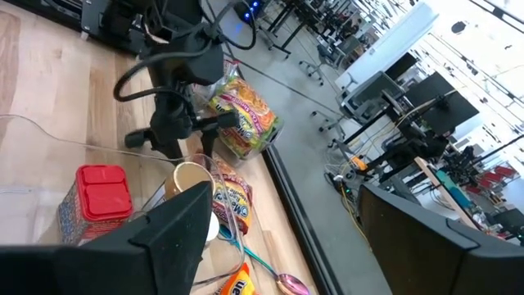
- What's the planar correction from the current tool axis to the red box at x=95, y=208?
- Left by 0.175 m, down by 0.091 m
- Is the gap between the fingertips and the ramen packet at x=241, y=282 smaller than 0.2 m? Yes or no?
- No
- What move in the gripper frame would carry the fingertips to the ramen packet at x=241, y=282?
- Left by 0.041 m, down by 0.253 m, forward by 0.189 m
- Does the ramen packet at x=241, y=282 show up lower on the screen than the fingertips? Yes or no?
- Yes
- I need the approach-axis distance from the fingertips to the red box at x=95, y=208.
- 0.127 m
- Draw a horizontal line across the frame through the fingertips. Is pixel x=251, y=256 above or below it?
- Below
